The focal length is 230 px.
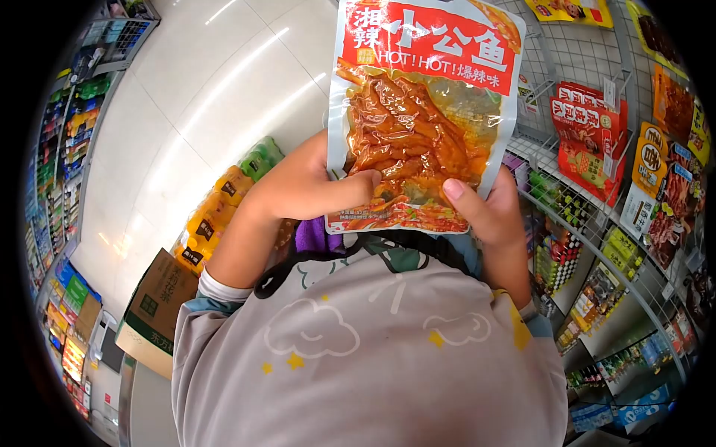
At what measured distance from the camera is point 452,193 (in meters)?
0.180

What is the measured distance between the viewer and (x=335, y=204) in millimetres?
162

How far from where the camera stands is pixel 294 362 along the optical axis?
0.518 feet

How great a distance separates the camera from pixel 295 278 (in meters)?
0.253

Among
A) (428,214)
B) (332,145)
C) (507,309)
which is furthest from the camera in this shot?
(507,309)

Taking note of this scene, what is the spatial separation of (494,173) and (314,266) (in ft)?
0.716

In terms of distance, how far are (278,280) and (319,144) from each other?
111 millimetres

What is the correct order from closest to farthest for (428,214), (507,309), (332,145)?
(332,145), (428,214), (507,309)

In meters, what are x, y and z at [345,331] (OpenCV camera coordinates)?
(-0.028, 0.099, 0.195)

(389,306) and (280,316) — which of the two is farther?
(389,306)

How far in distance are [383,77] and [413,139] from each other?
54 mm

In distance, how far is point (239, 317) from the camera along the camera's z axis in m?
0.212

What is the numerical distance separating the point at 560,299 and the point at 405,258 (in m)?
1.834

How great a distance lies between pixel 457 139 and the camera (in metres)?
0.163

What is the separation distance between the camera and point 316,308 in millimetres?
195

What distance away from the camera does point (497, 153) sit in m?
0.169

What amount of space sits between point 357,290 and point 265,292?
9.7 centimetres

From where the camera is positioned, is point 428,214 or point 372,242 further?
point 372,242

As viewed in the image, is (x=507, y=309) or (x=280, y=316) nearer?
(x=280, y=316)

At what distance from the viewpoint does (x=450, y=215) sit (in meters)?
0.215

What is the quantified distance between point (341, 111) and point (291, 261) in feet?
0.413

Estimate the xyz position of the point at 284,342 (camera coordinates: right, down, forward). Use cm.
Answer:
(-8.0, 10.5, 17.2)

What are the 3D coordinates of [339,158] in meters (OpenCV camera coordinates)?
(-0.028, -0.052, 0.176)
